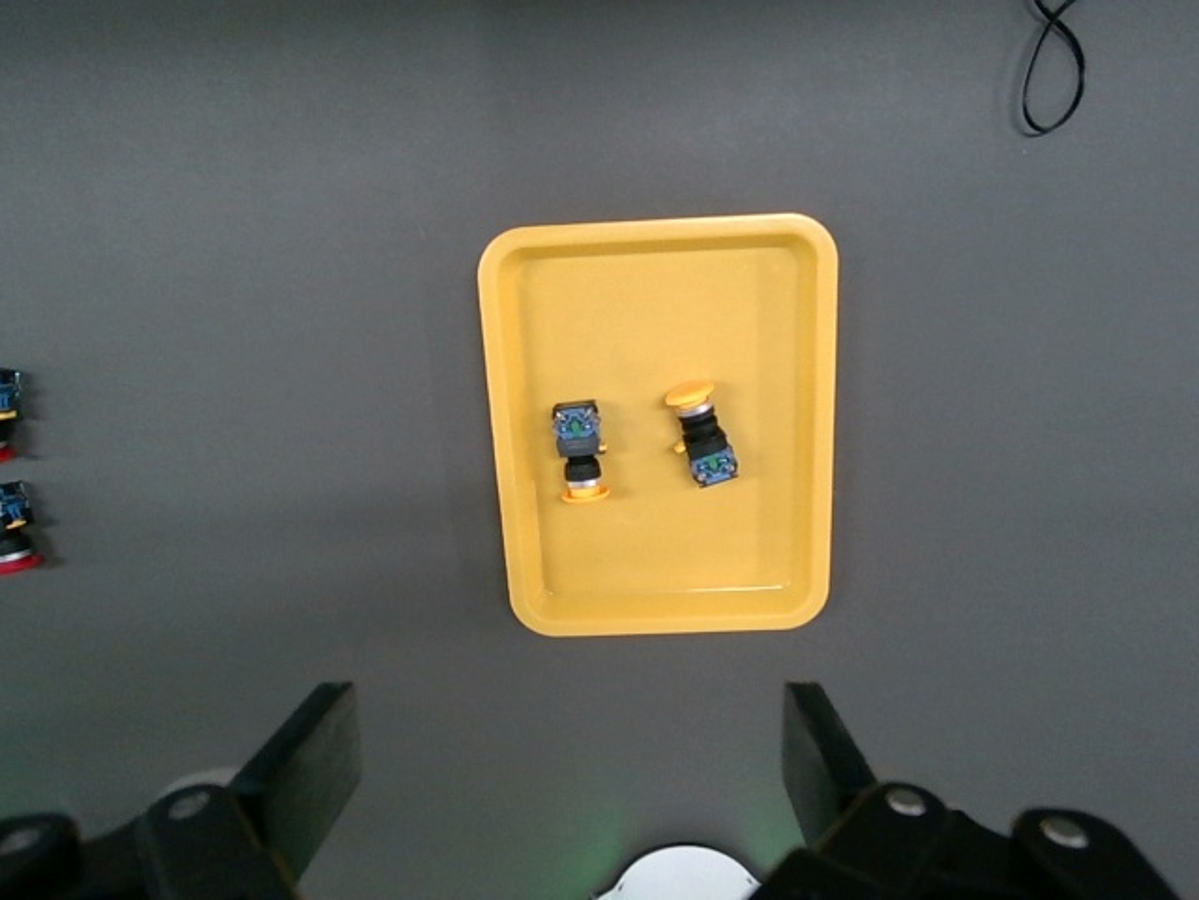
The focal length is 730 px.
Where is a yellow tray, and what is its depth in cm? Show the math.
Pixel: (609, 314)
Edges: (655, 222), (675, 630)
Apparent span = √((675 - 655)² + (630 - 222)²) = 408 px
True span ≈ 33.2 cm
Distance from the camera = focal length × true span / apparent span = 730 × 33.2 / 408 = 59.4 cm
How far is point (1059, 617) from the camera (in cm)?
62.3
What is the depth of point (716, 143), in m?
0.535
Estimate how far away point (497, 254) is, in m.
0.533
